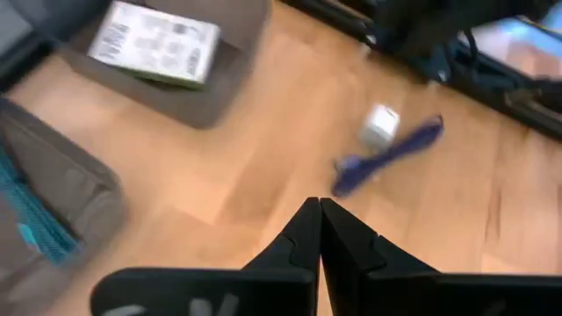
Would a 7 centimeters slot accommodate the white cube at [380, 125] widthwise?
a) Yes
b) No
a) Yes
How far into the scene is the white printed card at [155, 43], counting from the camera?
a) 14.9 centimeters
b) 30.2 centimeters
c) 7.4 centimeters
b) 30.2 centimeters
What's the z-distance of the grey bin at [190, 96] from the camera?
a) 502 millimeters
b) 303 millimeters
b) 303 millimeters
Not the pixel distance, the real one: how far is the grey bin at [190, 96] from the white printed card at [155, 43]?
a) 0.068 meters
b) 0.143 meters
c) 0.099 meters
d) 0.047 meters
a) 0.068 meters
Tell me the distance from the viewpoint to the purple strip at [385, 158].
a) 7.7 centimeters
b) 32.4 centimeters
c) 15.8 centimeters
b) 32.4 centimeters
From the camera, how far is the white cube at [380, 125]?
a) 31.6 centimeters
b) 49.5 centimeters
a) 31.6 centimeters
